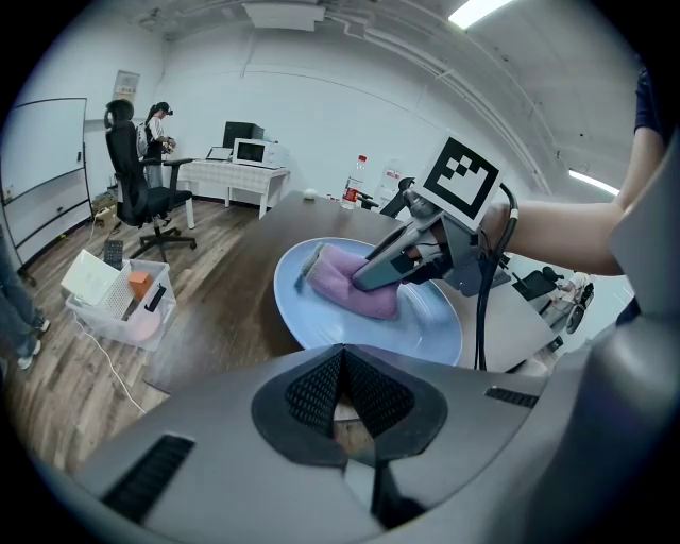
Comparing how far the cloth @ (343, 272) and the plate @ (319, 319) are from the camera, the farther is the cloth.
Pixel (412, 153) is at a depth of 2170 mm.
The depth of pixel (310, 339) is 136 mm.
The estimated depth of pixel (372, 160) from the camera is 2230 mm.
